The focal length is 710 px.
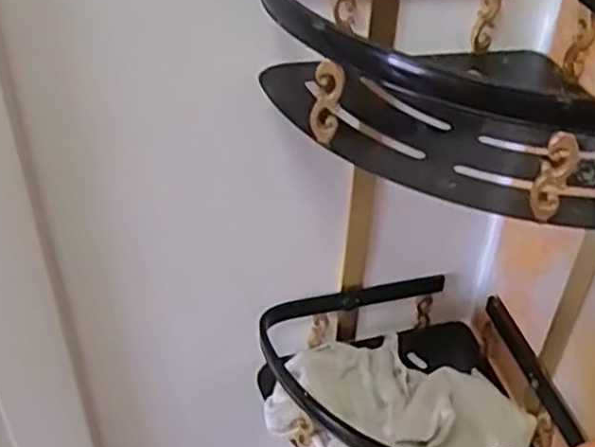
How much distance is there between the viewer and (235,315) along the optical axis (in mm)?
709

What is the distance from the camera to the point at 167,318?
0.74 metres

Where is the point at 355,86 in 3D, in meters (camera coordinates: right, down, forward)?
(0.034, -0.079, 0.410)

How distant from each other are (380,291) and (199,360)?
20.8 cm

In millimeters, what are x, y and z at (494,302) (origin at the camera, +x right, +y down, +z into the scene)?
(182, 73, 645)

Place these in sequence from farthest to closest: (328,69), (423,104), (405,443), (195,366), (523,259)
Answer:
(195,366), (523,259), (405,443), (423,104), (328,69)

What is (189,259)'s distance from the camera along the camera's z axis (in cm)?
70.8

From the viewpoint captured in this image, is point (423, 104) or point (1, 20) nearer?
point (423, 104)

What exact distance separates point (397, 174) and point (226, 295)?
0.35 meters

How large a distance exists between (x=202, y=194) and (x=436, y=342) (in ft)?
0.89

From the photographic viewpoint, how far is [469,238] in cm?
63.5

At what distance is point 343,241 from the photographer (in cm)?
64.3

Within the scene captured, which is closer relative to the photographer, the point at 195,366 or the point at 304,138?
the point at 304,138

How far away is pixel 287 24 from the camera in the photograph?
1.324ft

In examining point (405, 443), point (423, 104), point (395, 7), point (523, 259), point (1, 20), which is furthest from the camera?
point (1, 20)

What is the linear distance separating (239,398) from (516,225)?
0.33m

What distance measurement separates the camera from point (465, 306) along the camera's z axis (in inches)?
27.47

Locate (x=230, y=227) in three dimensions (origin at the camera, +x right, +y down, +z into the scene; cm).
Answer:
(-6.2, 0.4, 67.0)

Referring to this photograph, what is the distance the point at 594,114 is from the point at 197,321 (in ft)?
1.63

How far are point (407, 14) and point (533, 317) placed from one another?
27.4cm

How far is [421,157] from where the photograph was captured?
403mm

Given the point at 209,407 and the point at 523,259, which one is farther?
the point at 209,407

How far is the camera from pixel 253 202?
2.141 feet
